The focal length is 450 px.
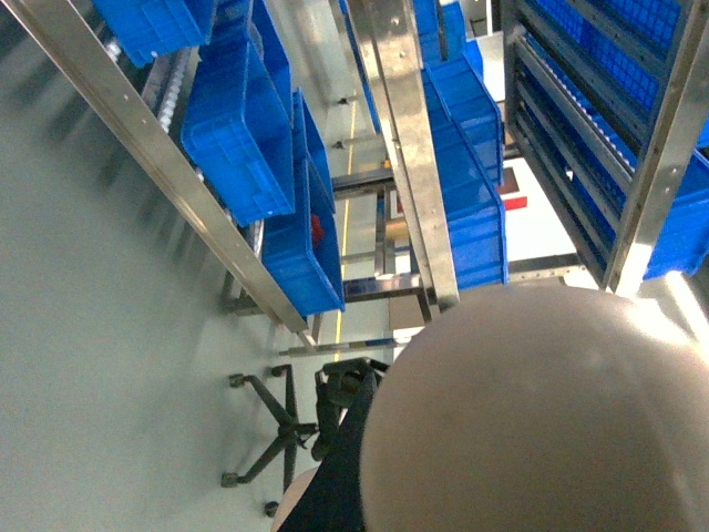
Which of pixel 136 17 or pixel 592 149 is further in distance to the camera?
pixel 592 149

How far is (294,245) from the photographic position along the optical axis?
1.338m

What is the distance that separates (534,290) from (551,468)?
33 millimetres

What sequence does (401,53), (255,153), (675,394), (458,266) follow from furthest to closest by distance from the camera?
1. (458,266)
2. (255,153)
3. (401,53)
4. (675,394)

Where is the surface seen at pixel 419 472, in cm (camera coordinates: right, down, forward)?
(0.9, 3.1, 7.0)

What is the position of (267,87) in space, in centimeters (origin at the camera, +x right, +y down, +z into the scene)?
(-30.1, -59.4, 137.2)

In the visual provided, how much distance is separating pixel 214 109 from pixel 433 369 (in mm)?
1088

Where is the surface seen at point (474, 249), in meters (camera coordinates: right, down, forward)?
(0.320, -0.082, 1.296)

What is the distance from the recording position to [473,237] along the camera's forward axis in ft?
4.098

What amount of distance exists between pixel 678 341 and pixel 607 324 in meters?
0.012

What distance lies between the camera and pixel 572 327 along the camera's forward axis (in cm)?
7.4

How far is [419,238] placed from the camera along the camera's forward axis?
1178 millimetres

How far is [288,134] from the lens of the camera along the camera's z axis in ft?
4.685

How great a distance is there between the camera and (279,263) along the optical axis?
134.8cm

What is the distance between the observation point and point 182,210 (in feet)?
3.719

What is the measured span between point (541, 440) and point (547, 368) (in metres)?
0.011

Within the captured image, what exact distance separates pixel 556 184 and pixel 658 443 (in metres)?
1.805

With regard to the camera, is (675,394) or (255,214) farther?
(255,214)

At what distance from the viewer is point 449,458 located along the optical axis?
0.226 ft

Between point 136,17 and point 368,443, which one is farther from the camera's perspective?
point 136,17

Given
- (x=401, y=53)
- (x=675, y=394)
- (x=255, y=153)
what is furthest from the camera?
(x=255, y=153)

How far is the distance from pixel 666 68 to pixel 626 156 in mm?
396

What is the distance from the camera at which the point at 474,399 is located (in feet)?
0.233
